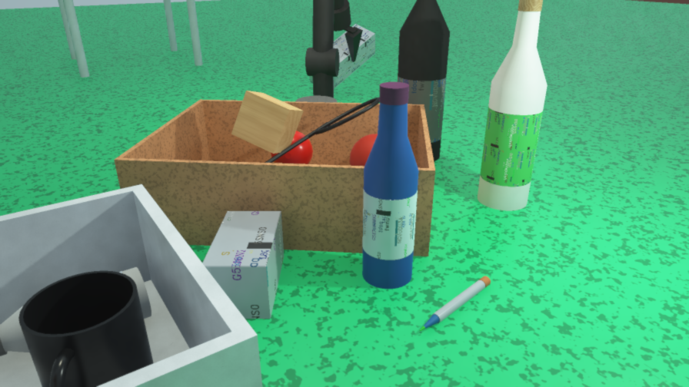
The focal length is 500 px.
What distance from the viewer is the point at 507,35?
2.500 metres

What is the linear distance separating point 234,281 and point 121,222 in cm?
14.9

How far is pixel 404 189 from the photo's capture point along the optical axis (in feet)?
1.722

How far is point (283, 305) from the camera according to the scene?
1.806ft

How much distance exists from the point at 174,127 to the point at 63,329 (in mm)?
397

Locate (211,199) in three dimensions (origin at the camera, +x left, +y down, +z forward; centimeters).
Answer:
(17.0, 0.7, 63.5)

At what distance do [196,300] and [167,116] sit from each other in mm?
920

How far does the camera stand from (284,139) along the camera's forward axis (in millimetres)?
730

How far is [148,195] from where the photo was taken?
529 millimetres

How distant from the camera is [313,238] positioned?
645mm

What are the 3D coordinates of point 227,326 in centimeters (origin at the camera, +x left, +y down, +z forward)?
(8.1, 9.2, 34.2)

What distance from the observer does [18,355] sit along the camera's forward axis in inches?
18.81

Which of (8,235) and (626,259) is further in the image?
(626,259)

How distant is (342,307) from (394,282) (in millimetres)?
69

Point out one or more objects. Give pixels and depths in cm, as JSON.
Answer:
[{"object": "bottle", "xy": [514, 117], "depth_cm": 69.5}, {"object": "box", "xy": [248, 260], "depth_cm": 51.0}, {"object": "block", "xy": [267, 122], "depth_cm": 70.8}]

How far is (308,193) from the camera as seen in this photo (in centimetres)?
61.8

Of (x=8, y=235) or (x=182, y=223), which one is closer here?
(x=8, y=235)
